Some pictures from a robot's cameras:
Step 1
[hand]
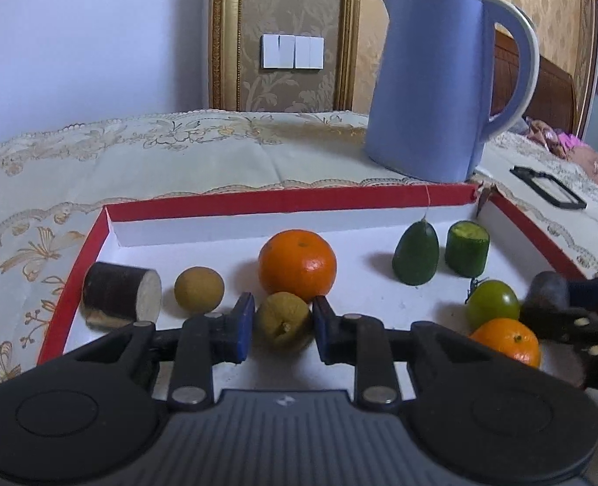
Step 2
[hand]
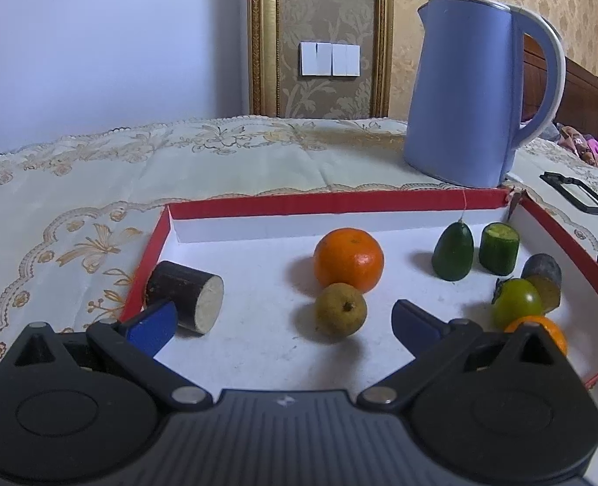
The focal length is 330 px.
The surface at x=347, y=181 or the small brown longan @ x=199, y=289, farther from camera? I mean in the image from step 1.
The surface at x=347, y=181

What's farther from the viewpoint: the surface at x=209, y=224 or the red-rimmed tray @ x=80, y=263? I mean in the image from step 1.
The surface at x=209, y=224

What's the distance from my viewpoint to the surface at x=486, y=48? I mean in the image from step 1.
26.8 centimetres

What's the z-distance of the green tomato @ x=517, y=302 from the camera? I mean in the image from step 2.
15.9 centimetres

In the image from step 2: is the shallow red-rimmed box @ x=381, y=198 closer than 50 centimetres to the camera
Yep

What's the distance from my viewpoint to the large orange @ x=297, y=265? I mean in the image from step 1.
16.3 centimetres

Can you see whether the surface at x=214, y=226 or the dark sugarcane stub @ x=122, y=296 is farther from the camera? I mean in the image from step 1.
The surface at x=214, y=226

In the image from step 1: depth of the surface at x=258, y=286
19.1 centimetres

